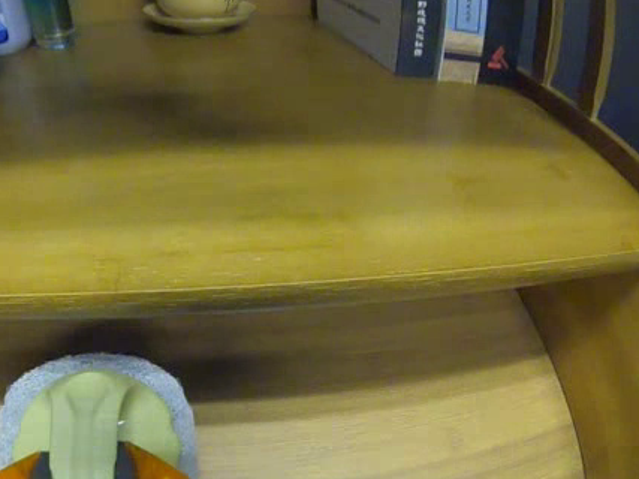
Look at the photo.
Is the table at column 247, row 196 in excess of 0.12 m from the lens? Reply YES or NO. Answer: YES.
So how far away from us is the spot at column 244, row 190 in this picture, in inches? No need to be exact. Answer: Approximately 9 in.
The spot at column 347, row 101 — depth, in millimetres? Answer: Approximately 341 mm.
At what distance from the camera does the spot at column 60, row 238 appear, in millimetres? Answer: Approximately 176 mm.
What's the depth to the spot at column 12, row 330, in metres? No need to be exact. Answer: Approximately 0.27 m.
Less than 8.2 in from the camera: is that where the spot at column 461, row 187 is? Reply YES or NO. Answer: NO.
